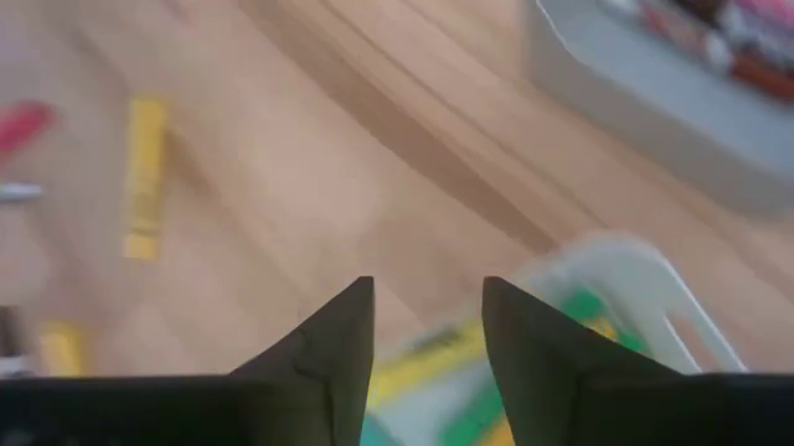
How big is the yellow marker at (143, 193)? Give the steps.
Physical span ≈ 13.6 cm
Opposite edges: (139, 258), (149, 98)
Span in pixels = √((149 - 139)² + (258 - 98)²) = 160 px
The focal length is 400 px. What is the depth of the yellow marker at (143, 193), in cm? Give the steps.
Depth = focal length · physical span / span in pixels = 400 · 13.6 / 160 = 34.0 cm
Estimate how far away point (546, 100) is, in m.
0.263
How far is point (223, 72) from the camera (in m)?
0.327
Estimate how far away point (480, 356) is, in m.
0.238
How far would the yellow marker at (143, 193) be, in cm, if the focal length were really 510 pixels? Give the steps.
Depth = focal length · physical span / span in pixels = 510 · 13.6 / 160 = 43.4 cm
